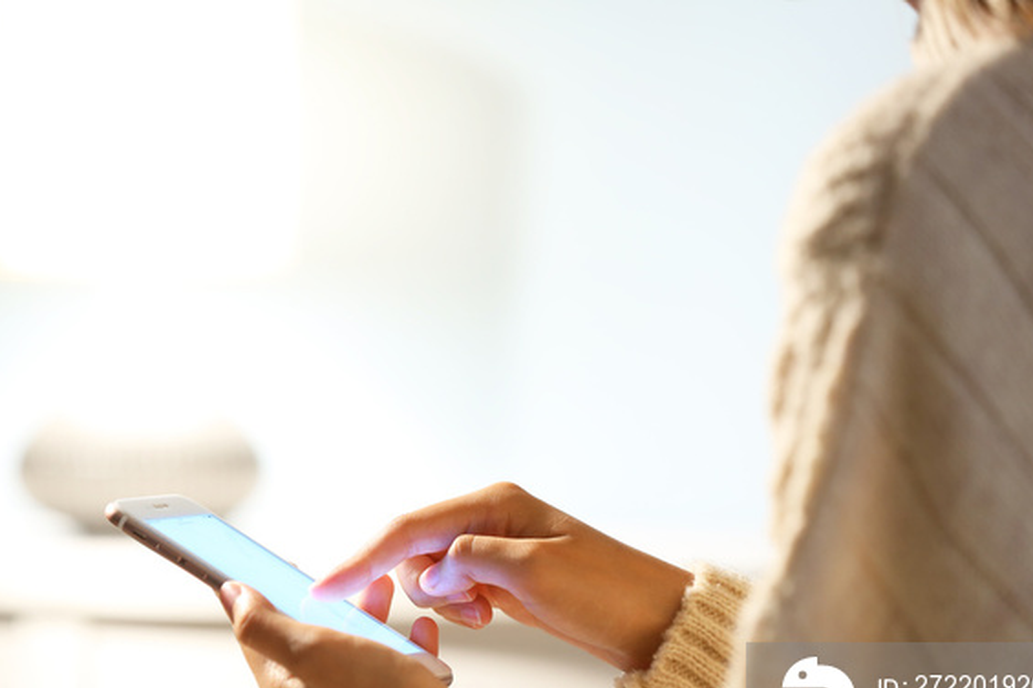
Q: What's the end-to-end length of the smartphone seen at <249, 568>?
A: Around 5.3 inches.
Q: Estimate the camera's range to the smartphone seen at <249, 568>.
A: Around 26.6 inches.
